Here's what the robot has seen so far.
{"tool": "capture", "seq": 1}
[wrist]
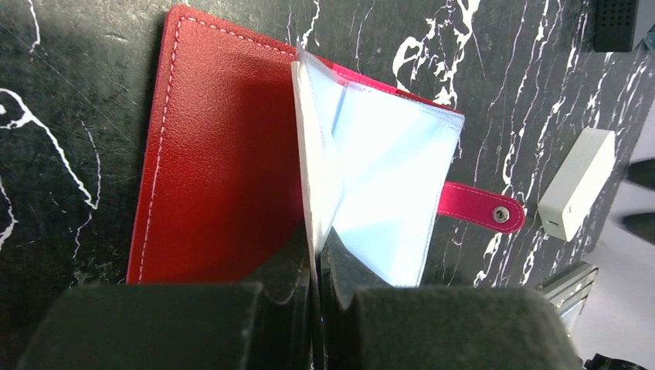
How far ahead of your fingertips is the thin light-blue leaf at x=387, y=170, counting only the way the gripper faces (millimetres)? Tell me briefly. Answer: About 18 mm.
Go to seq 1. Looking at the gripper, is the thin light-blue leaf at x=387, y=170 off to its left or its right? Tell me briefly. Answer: Should be right.
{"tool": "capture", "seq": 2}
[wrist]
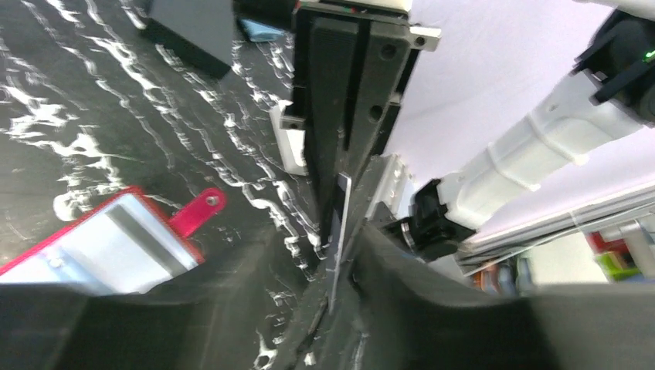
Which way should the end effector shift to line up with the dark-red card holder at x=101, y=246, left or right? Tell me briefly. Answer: Left for the dark-red card holder at x=101, y=246.
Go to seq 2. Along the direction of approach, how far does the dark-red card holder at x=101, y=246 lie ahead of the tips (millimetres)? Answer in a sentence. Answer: The dark-red card holder at x=101, y=246 is 36 mm ahead.
